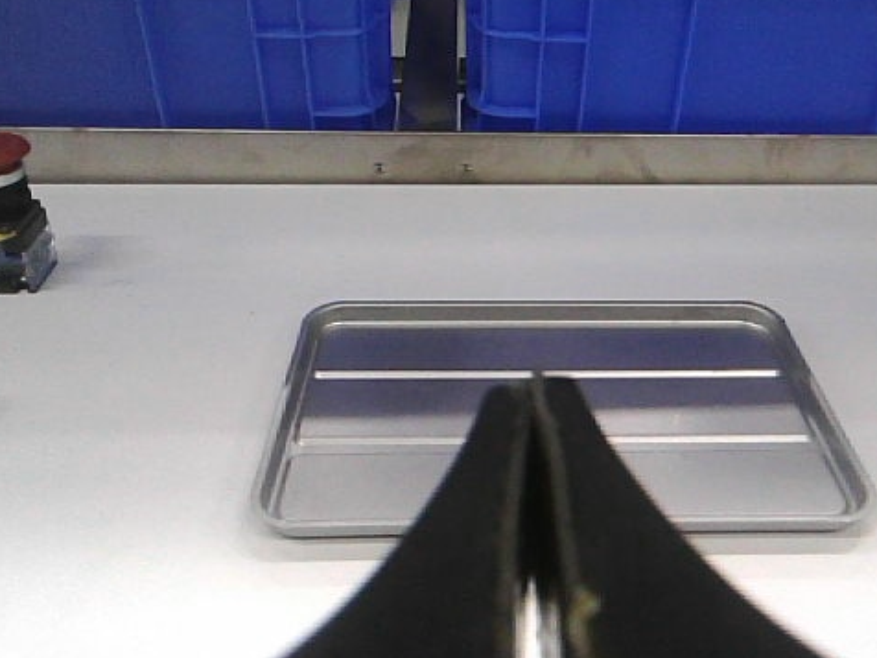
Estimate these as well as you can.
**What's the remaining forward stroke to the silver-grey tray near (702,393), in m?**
0.251m.

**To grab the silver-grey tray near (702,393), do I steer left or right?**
Right.

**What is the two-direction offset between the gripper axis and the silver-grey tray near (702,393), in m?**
Right 0.081m, down 0.152m.

